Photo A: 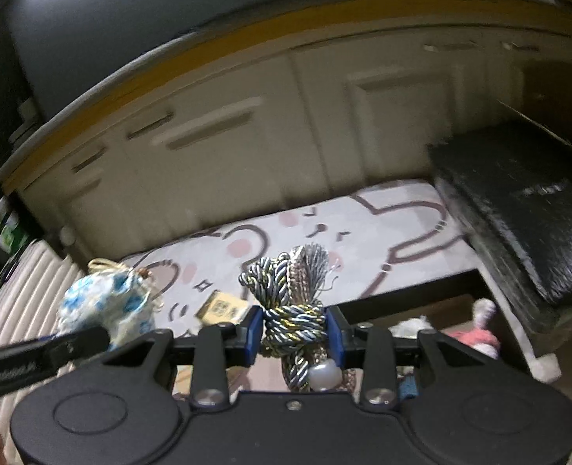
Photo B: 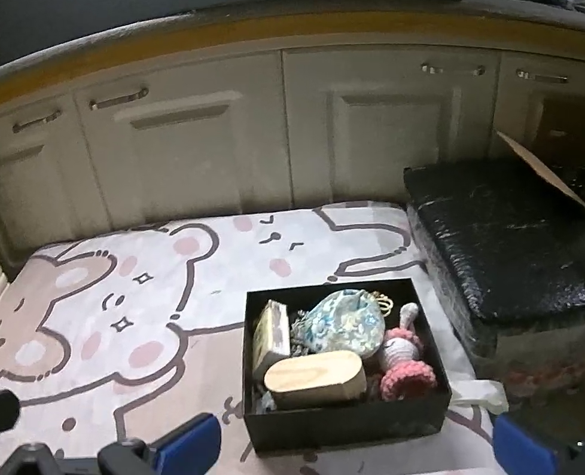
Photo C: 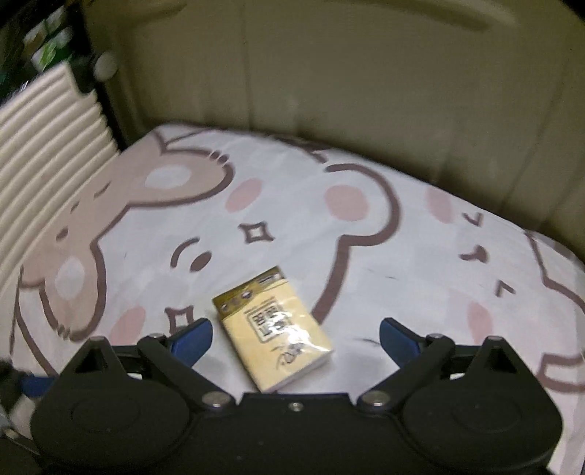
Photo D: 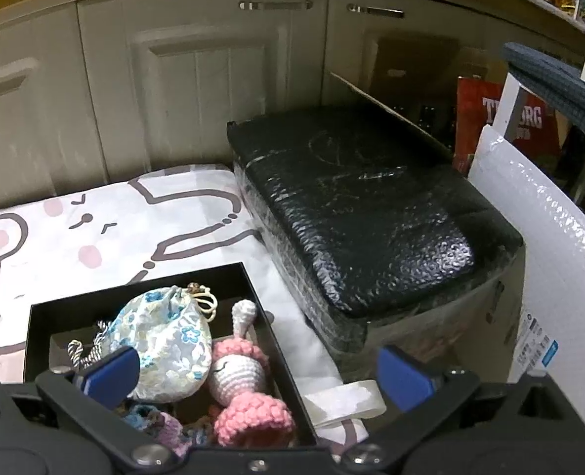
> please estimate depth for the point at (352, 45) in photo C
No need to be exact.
21 centimetres.
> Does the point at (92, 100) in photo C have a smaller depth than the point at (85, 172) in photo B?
Yes.
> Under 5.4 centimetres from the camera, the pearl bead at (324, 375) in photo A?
No.
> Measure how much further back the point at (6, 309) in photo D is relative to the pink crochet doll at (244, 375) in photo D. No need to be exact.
7 centimetres.
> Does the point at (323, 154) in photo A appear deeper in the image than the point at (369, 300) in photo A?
Yes.
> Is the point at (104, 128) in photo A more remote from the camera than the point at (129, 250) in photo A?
No.
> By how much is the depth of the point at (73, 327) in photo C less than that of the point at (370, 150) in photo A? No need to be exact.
32 centimetres.
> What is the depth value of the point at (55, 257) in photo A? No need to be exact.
49 centimetres.
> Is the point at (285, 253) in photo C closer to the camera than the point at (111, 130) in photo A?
Yes.
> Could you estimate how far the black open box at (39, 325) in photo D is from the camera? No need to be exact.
26 centimetres.
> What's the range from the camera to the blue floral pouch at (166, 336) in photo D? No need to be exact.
25 centimetres.
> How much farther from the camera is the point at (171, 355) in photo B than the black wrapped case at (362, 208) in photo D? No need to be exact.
17 centimetres.
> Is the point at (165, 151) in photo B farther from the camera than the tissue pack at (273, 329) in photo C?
Yes.
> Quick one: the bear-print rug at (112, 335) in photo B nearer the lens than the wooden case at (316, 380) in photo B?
No.
